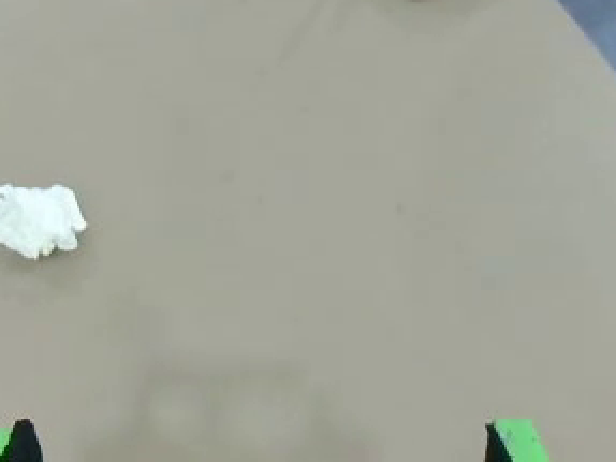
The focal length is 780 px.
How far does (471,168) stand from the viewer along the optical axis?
0.511 m

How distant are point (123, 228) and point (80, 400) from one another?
108 mm

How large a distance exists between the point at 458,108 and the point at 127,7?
23.4cm

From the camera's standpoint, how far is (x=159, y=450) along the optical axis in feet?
1.448

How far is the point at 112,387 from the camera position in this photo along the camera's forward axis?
0.445m

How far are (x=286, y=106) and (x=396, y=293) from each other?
0.456 ft

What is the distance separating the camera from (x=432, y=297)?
48.7cm

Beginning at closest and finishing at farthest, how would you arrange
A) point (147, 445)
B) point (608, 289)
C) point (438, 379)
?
point (147, 445) → point (438, 379) → point (608, 289)

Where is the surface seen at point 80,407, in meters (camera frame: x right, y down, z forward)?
(-0.134, 0.104, 0.440)

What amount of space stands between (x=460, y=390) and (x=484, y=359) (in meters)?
0.025

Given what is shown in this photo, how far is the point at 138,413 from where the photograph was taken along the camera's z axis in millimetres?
444

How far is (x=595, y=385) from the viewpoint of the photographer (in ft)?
1.601

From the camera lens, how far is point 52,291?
453 millimetres

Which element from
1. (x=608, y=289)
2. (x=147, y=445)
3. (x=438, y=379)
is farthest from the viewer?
(x=608, y=289)

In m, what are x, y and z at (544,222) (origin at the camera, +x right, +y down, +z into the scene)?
(0.159, -0.006, 0.510)

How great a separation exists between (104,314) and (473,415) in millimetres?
235

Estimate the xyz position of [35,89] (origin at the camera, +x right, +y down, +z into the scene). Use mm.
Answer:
(-177, -92, 481)

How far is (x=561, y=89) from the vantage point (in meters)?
0.537

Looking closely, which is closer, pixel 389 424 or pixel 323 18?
pixel 389 424

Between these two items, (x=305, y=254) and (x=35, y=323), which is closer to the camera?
(x=35, y=323)

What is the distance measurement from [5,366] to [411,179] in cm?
28.0

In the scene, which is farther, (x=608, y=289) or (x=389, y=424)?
(x=608, y=289)

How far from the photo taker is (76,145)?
476 millimetres
